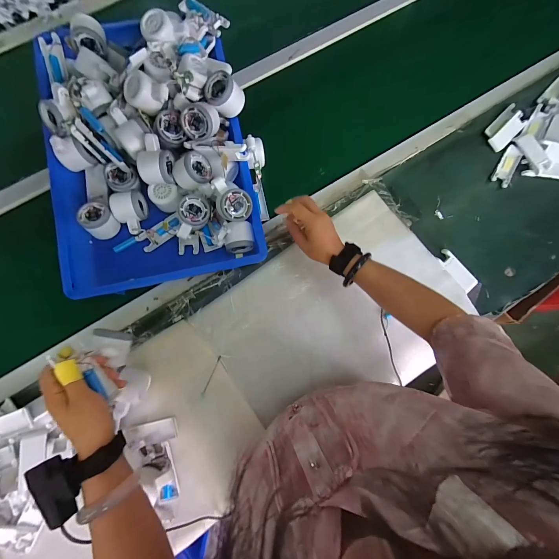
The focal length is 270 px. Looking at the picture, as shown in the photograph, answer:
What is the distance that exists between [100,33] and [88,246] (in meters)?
0.422

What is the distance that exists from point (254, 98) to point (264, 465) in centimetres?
83.2

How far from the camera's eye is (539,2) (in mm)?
663

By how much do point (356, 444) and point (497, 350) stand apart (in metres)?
0.187

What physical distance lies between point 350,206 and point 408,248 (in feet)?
0.501

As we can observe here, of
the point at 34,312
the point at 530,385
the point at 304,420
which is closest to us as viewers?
the point at 530,385

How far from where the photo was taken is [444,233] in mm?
603

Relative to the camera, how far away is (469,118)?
2.068ft

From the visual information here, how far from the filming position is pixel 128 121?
474 mm

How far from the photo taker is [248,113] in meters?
0.752

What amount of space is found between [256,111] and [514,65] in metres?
0.654

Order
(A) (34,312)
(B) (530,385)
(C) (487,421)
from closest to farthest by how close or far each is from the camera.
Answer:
(C) (487,421), (B) (530,385), (A) (34,312)

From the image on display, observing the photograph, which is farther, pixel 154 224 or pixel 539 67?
pixel 539 67

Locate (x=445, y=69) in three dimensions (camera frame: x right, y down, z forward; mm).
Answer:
(430, -543, 684)

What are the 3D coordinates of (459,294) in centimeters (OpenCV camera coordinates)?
(38.8, 3.1, 56.9)

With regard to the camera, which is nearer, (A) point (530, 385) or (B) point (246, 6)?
(A) point (530, 385)

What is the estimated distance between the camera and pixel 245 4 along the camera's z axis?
65.1cm

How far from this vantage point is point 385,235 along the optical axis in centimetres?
57.1

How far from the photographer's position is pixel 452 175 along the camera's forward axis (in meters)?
0.639

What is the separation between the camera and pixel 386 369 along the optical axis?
1.749 ft

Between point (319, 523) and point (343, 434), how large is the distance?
0.261 ft

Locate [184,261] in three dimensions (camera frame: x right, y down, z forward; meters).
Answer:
(-0.195, -0.037, 0.544)

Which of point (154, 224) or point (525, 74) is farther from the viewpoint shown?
point (525, 74)
